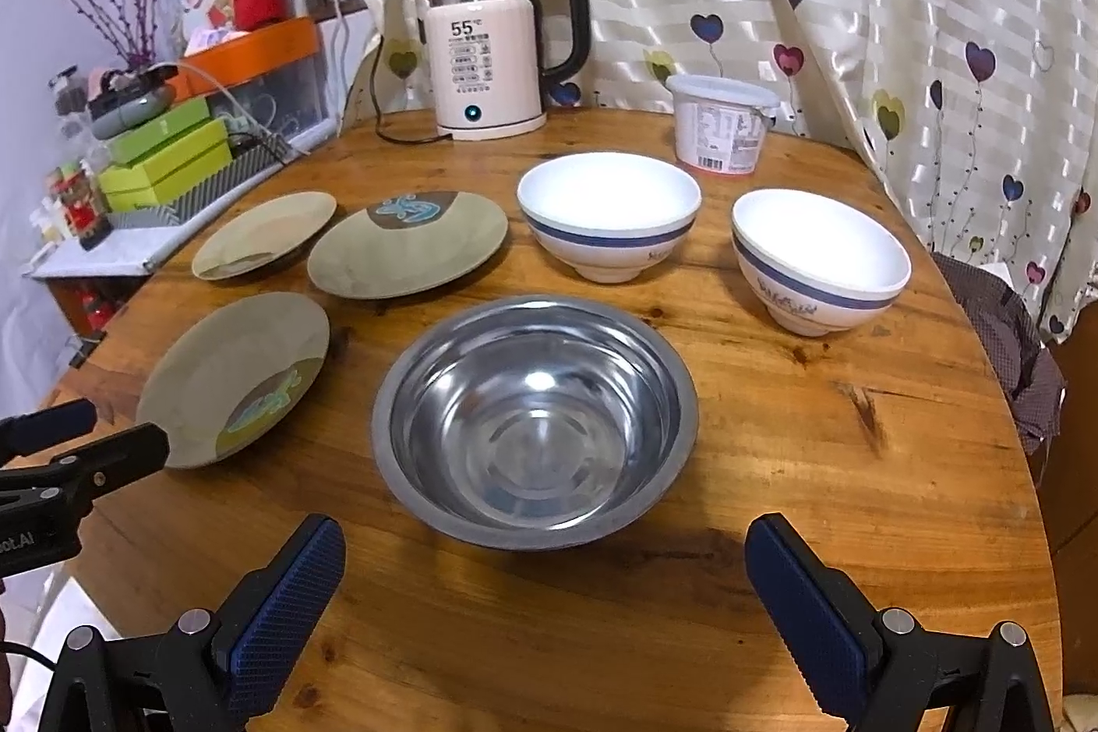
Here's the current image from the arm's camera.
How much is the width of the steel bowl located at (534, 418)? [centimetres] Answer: 13
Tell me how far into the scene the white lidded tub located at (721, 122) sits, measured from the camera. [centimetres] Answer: 39
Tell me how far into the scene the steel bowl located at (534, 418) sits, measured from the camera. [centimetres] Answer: 23
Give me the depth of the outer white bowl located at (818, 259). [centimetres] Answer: 27
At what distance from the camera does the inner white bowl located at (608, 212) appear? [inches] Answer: 12
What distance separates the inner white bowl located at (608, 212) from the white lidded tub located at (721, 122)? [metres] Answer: 0.20
